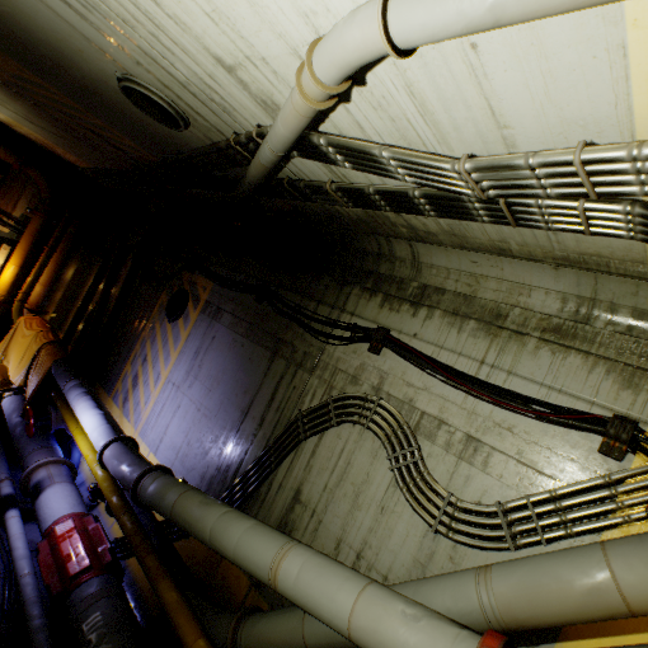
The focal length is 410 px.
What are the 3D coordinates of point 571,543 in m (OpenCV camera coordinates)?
(2.27, 2.01, 3.47)

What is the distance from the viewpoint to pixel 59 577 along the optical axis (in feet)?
21.2

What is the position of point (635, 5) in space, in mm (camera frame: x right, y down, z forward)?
(1264, -1282, 1585)

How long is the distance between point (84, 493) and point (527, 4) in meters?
11.1

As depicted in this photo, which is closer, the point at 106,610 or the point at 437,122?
the point at 437,122

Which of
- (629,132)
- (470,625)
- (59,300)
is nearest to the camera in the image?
(629,132)

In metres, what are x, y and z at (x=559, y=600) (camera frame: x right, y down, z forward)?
(1.77, 2.07, 2.83)

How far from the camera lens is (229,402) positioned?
7.40 metres

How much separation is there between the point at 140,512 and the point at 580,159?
7.66 m

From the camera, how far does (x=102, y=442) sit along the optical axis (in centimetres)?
727

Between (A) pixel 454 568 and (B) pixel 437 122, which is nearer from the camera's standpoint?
(B) pixel 437 122

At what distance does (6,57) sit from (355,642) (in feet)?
28.2

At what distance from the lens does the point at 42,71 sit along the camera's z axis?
20.2 ft

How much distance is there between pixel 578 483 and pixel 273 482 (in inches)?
161

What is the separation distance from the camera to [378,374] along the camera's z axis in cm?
551

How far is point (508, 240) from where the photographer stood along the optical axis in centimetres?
404

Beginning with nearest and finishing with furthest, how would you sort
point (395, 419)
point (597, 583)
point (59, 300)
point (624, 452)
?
point (597, 583) → point (624, 452) → point (395, 419) → point (59, 300)

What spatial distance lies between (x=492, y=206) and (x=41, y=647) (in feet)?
24.8

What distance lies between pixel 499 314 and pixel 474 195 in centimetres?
191

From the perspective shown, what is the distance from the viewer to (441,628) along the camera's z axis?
2976mm

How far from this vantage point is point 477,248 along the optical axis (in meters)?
4.60

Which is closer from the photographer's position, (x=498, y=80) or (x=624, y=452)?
(x=498, y=80)

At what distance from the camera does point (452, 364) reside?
191 inches
